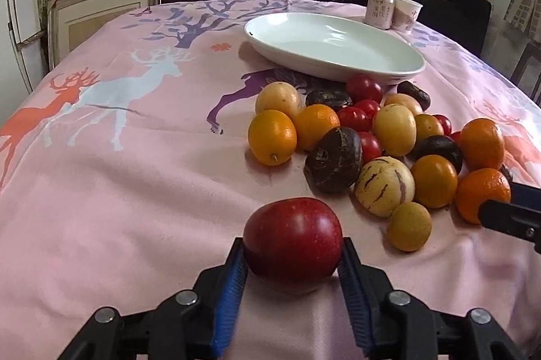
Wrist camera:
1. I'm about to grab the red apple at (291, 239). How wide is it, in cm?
3.9 cm
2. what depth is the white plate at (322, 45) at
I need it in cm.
39.2 cm
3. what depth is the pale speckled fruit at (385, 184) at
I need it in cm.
16.3 cm
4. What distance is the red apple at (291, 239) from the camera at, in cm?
9.8 cm
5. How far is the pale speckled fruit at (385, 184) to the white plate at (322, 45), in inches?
12.1 in
